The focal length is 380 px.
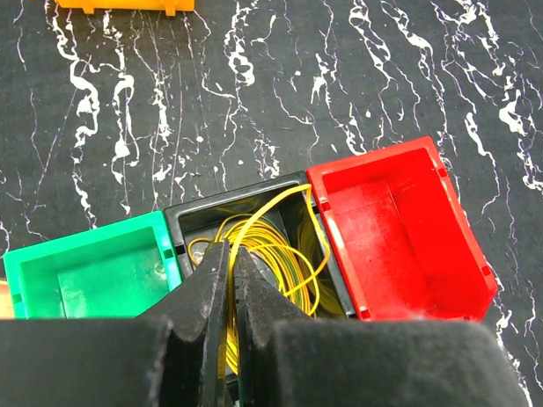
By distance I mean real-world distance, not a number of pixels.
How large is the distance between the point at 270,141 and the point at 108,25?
8.71 inches

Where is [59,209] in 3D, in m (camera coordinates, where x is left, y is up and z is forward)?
(0.204, -0.006, 0.348)

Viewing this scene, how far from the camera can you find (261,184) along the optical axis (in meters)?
0.309

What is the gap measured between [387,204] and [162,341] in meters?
0.393

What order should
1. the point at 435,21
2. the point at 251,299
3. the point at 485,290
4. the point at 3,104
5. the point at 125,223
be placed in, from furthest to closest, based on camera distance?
the point at 435,21 > the point at 3,104 > the point at 485,290 > the point at 125,223 > the point at 251,299

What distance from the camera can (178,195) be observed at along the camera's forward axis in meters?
0.373

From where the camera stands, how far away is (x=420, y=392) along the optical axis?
3.1cm

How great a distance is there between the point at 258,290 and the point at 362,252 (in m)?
0.309

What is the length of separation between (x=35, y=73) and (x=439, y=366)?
457 mm

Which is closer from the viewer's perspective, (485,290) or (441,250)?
(485,290)

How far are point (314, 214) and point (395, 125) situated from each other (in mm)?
189

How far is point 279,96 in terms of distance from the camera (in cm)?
42.0

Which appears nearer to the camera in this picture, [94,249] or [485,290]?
[94,249]

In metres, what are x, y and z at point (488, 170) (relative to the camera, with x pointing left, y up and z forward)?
(-0.240, 0.037, 0.444)

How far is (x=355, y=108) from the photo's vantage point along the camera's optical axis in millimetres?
433

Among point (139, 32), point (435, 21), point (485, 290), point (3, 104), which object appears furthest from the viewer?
point (435, 21)

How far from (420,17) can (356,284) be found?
1.181 ft

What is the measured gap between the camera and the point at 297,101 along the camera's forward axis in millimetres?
422

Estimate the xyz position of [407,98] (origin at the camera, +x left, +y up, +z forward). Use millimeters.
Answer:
(-153, 119, 448)

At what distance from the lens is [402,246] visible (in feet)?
1.312

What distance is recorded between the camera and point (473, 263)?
33.0 centimetres

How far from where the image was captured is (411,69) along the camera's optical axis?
0.460 m
